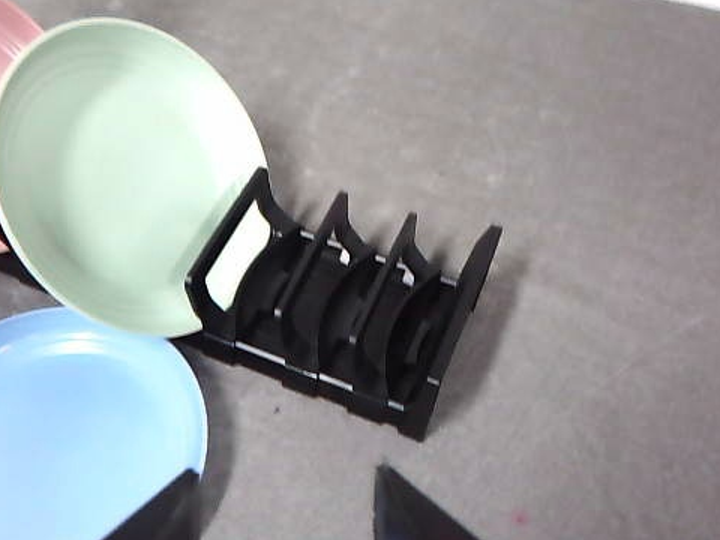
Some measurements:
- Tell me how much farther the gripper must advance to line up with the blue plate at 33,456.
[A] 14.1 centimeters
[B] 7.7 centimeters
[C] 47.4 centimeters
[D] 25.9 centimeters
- D
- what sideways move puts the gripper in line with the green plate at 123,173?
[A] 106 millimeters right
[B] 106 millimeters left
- B
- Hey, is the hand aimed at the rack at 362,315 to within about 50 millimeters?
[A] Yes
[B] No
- B
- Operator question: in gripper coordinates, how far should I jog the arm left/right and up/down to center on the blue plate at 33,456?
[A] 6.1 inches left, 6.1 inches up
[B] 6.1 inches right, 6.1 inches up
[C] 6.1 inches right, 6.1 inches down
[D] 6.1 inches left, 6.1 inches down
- D
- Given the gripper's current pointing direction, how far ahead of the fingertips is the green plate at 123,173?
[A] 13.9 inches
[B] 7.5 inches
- A
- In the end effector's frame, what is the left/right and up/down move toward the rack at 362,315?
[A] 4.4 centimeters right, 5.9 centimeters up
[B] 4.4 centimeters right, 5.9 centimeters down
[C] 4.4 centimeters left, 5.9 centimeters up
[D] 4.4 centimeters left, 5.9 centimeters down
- B
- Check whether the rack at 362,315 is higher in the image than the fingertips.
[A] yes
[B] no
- A
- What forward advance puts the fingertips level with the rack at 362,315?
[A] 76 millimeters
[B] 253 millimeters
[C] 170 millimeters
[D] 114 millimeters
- B
